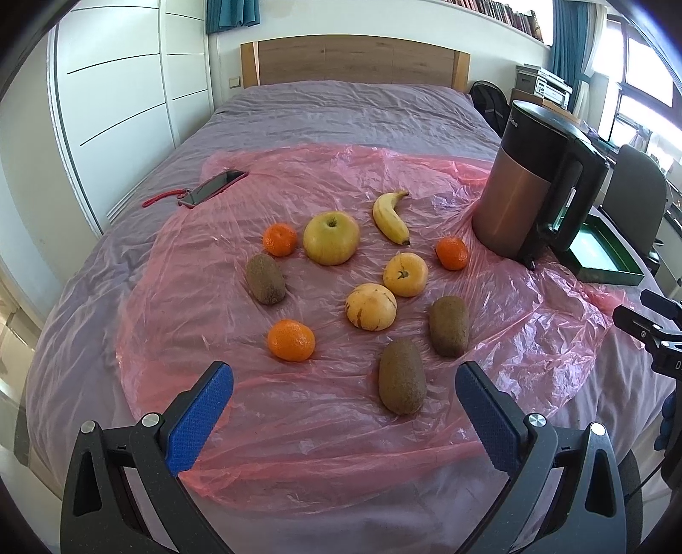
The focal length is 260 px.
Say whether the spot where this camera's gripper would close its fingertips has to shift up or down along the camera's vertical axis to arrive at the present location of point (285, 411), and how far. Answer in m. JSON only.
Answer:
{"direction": "down", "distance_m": 0.067}

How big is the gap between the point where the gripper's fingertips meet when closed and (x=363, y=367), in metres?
0.117

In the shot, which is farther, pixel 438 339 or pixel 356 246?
pixel 356 246

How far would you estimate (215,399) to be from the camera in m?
0.091

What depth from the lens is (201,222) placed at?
0.372m

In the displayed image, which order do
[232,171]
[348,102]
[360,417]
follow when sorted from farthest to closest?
1. [348,102]
2. [232,171]
3. [360,417]

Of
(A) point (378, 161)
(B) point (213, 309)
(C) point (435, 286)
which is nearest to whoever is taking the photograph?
(B) point (213, 309)

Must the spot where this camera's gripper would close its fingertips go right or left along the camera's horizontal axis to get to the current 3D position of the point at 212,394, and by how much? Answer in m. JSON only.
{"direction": "left", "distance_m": 0.051}

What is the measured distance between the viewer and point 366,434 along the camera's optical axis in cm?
18.3

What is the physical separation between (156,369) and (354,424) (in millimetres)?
207

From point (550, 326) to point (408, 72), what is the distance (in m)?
1.804

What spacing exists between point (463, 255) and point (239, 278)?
0.948 ft

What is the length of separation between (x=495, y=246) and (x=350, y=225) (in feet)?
0.795

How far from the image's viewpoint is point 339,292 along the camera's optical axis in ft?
0.985

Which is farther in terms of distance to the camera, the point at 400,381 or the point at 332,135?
the point at 332,135

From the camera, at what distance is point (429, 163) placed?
0.504 m

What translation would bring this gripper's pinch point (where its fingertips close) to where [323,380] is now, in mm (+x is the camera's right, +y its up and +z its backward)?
(-16, -47, -92)

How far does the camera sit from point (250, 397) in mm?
204

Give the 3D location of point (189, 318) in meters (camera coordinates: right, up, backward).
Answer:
(-0.173, -0.034, -0.263)

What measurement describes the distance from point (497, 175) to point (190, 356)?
18.26 inches

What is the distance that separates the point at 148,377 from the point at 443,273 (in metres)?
0.370

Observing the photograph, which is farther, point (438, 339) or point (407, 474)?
point (438, 339)

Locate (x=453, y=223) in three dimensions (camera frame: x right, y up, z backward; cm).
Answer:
(17.9, 10.3, -38.3)

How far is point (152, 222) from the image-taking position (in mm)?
401

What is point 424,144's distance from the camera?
2.171 ft

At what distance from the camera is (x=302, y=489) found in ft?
0.476

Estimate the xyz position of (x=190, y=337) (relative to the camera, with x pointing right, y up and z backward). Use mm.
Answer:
(-163, -53, -246)
